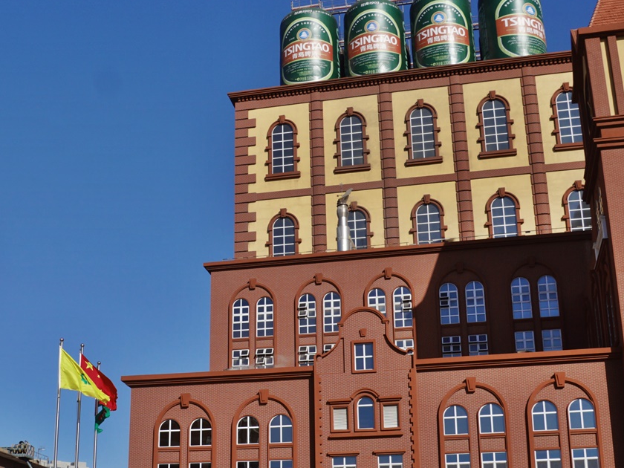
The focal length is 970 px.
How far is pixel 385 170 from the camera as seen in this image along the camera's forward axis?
62663 millimetres

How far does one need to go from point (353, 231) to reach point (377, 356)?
44.5 ft

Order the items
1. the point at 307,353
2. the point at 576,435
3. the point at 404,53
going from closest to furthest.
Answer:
the point at 576,435 < the point at 307,353 < the point at 404,53

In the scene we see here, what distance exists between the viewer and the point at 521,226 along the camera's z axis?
60047mm

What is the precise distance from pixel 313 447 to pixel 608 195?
1873 cm

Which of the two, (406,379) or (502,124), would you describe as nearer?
(406,379)

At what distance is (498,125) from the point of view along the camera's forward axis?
206 ft

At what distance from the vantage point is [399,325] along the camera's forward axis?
57019 mm

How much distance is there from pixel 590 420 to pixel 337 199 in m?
22.0

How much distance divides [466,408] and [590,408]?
18.7 ft

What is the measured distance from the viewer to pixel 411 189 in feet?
203

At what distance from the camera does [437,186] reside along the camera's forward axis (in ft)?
203

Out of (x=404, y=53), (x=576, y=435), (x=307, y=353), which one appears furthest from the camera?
(x=404, y=53)

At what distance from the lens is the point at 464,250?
57864mm

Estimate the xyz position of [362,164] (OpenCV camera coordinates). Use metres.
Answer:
(3.15, -4.37, 63.01)

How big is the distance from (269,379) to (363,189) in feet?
53.4

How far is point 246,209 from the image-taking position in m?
63.3

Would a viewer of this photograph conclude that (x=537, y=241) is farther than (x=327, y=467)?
Yes

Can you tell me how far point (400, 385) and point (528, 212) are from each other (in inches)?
652

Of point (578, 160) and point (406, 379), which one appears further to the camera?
point (578, 160)

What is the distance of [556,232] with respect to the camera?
190 ft

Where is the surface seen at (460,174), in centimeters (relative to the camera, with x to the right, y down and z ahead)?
(909, -363, 6184)

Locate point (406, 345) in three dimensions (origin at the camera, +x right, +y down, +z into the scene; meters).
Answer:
(4.81, 5.73, 50.41)
